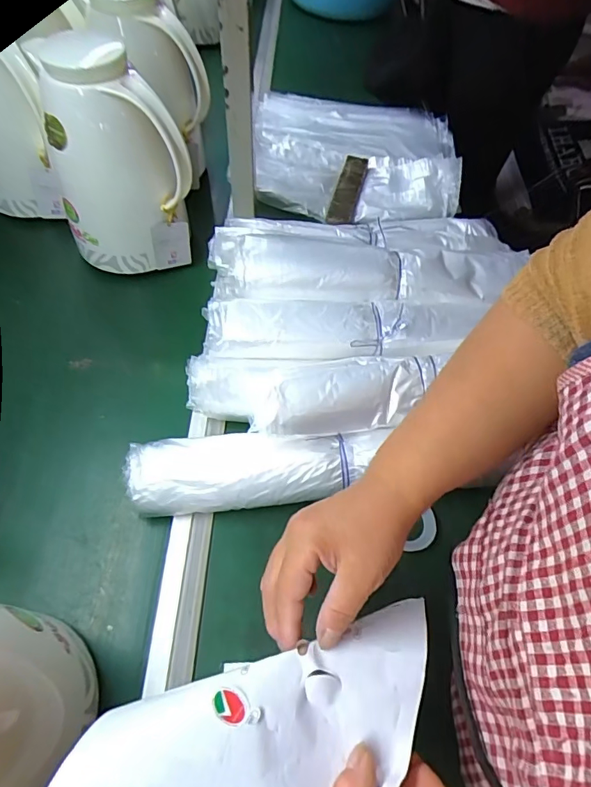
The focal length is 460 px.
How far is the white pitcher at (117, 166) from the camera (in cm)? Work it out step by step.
Opposite edges: (83, 29), (139, 274)
Physical size ≈ 30.7 cm
Apparent size = √((139 − 83)² + (274 − 29)²) = 251 px
Depth = focal length × physical size ÷ apparent size = 460 × 30.7 ÷ 251 = 56.3 cm
